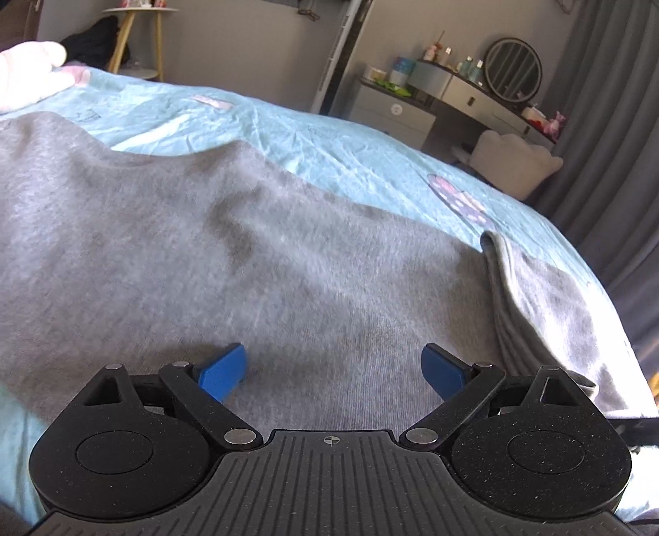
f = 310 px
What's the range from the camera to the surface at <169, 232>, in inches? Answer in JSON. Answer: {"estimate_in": 7}
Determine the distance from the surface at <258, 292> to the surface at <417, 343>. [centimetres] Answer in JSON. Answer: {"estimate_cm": 10}
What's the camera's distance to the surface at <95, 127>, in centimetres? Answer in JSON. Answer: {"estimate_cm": 28}
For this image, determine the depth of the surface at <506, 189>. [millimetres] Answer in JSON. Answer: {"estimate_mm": 1306}
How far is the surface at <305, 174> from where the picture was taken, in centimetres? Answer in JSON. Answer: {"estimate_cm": 33}
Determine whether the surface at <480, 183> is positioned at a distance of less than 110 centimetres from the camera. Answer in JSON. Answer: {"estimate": true}
